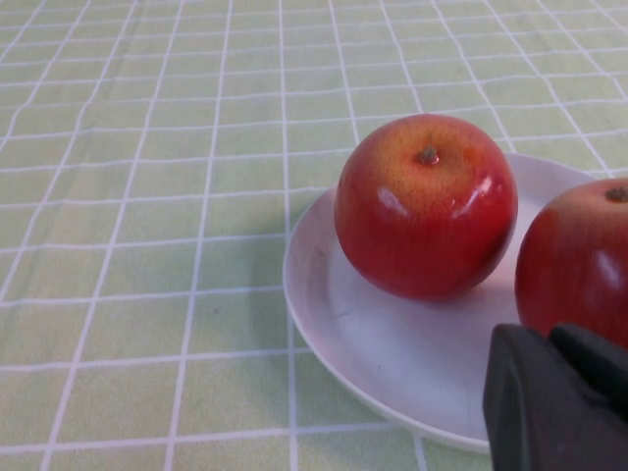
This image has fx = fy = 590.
Input: How far is the white plate located at (374, 354) from where the picture was taken?
Output: Its depth is about 0.260m.
Input: Work out how far the point at (565, 115) is from the camera's viewpoint.
Output: About 0.404m.
Input: I'm wondering how far the white plate located at (374, 354) is from the point at (380, 188).
Output: About 0.074m.
Input: How far into the scene is the point at (34, 350), counting from the camera?
Output: Roughly 0.276m.
Input: distance from camera to the point at (380, 188)?
Output: It's about 0.239m away.
Input: Does the camera see the point at (516, 199) from a shorter distance than the point at (617, 380)? Yes or no?
Output: no
